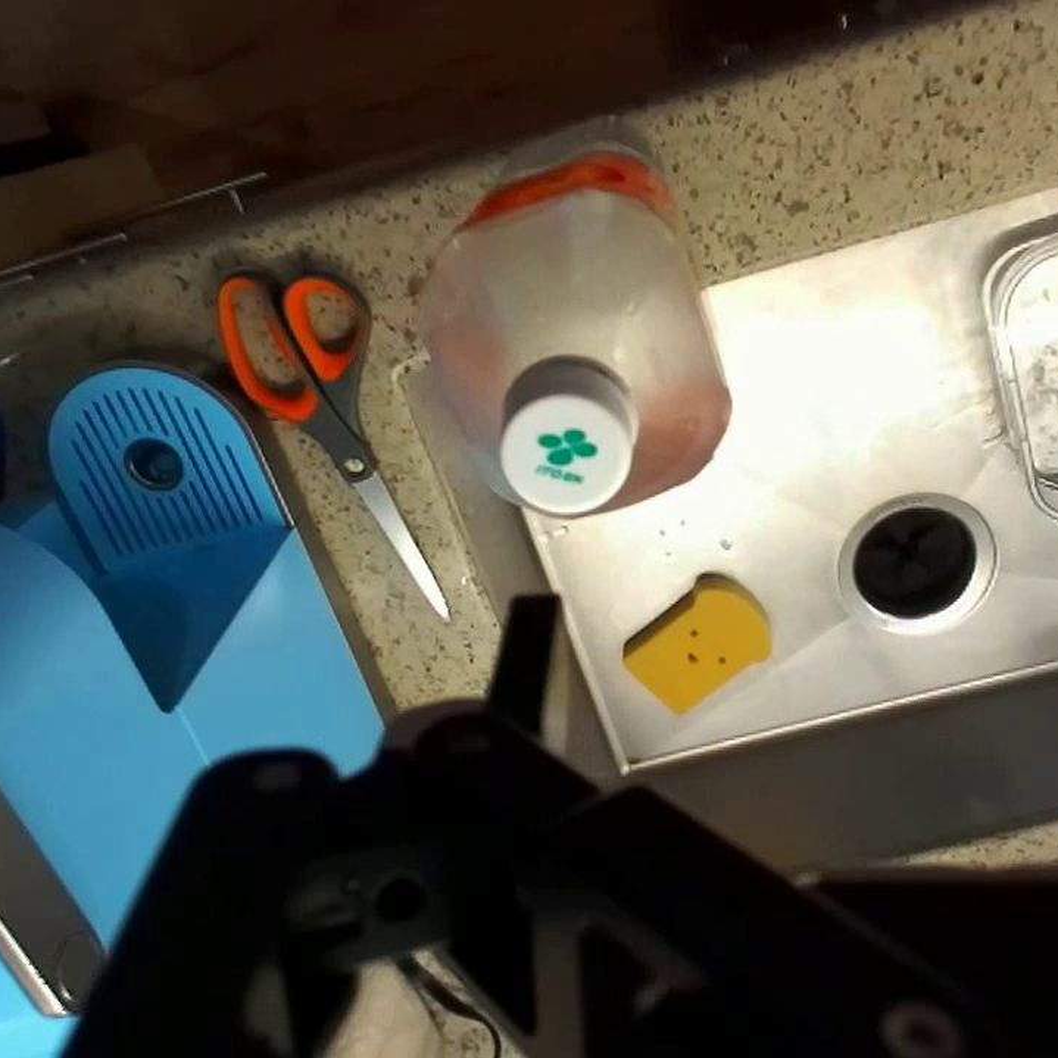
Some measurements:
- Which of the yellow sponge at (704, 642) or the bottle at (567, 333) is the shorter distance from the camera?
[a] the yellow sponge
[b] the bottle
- [b] the bottle
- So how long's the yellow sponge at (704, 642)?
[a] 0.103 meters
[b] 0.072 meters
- [a] 0.103 meters
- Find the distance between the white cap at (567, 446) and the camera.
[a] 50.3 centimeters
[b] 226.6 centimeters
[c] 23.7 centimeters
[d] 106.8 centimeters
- [c] 23.7 centimeters
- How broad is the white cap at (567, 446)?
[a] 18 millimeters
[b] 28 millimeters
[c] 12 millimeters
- [b] 28 millimeters
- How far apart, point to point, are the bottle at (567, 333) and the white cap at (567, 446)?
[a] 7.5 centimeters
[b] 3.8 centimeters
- [b] 3.8 centimeters
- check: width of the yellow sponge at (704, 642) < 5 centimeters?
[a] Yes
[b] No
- [b] No
